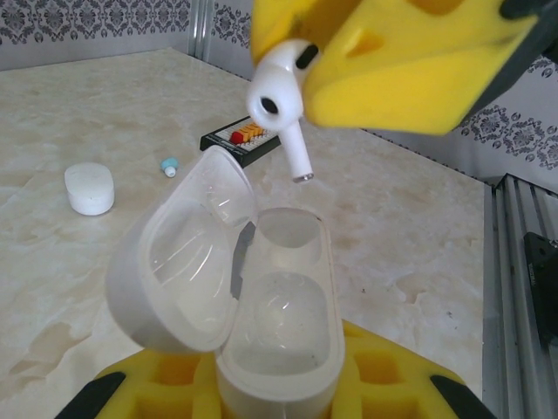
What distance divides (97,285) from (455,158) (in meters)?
0.668

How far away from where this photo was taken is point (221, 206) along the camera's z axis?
0.276 ft

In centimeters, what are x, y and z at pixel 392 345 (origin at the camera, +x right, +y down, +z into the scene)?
(2.6, 2.8, 7.3)

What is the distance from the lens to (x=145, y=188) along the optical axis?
1.213 feet

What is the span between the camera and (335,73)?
65 millimetres

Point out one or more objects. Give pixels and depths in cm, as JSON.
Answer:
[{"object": "tiny pale blue earbud", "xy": [169, 166], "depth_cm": 39.2}, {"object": "white stemmed plastic earbud", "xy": [279, 100], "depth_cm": 6.9}, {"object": "small closed white pebble case", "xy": [89, 188], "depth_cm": 31.1}]

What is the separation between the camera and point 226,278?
2.64 inches

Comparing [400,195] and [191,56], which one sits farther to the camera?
[191,56]

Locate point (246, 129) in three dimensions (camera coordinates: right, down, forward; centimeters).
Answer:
(-3.7, -11.5, 47.7)

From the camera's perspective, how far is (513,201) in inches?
22.02

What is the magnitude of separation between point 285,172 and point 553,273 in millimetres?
334

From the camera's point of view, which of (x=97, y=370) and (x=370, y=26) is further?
(x=97, y=370)

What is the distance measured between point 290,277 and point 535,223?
1.945ft

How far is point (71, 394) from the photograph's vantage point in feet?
0.670

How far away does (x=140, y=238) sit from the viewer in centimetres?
5.3

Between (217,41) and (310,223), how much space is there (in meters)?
0.840

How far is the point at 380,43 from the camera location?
0.062m
